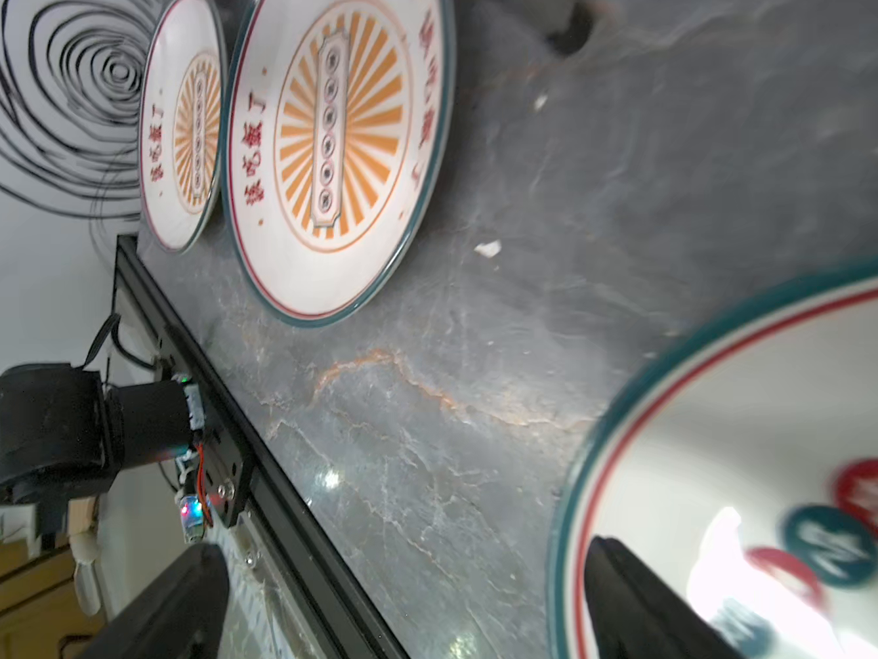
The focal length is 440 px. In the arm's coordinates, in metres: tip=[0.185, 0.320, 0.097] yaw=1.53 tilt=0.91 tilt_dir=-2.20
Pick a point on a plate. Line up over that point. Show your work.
Plate: pixel (179, 122)
Where the gripper would land: (583, 459)
Error right in the image ≈ -0.372 m
Error up in the image ≈ 0.210 m
Image right, in the arm's axes = (cos(yaw), sin(yaw)) = (cos(1.53), sin(1.53)) = (0.041, 0.999)
Image up, in the arm's axes = (-sin(yaw), cos(yaw)) = (-0.999, 0.041)
Move = error right × image right + error up × image up = -0.372 × (0.041, 0.999) + 0.210 × (-0.999, 0.041) = (-0.225, -0.363) m
Goal = tip + move = (0.185, 0.320) + (-0.225, -0.363) = (-0.040, -0.043) m
Distance to move = √((-0.225)² + (-0.363)²) = 0.427 m
Lined up already (within 0.02 m)? 0.427 ≥ 0.02, so no
